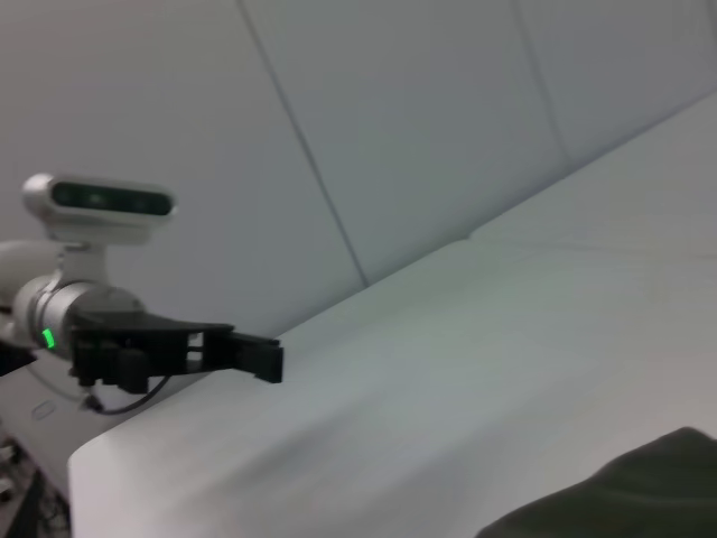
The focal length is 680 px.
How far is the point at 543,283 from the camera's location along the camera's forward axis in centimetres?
70.0

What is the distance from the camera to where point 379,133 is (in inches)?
37.83

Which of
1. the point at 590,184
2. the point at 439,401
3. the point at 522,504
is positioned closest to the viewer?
the point at 522,504

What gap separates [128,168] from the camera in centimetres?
85.0

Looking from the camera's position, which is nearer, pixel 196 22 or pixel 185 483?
pixel 185 483

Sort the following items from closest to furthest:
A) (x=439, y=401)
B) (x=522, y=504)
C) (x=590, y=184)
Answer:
(x=522, y=504)
(x=439, y=401)
(x=590, y=184)

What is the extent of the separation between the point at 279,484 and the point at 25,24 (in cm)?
60.9

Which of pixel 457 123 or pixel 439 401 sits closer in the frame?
pixel 439 401

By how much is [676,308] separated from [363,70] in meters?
0.561

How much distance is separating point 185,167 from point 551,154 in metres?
0.560

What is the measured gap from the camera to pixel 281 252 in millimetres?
938

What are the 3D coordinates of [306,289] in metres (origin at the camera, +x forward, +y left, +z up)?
(0.959, 0.082, -0.023)

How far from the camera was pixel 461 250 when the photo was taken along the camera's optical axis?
0.926 meters

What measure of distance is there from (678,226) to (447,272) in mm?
274

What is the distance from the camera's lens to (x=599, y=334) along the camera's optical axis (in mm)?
549

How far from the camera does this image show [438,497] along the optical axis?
1.436ft

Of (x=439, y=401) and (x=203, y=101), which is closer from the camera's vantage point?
(x=439, y=401)

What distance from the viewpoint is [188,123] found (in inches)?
34.12

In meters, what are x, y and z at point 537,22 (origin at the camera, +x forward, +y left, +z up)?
(1.022, -0.258, 0.373)

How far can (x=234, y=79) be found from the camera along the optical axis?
879 millimetres

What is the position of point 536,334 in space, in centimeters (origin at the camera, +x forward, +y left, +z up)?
(59.6, -15.0, -5.4)

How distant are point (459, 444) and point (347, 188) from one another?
53.9 cm

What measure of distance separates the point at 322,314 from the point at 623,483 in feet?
1.925
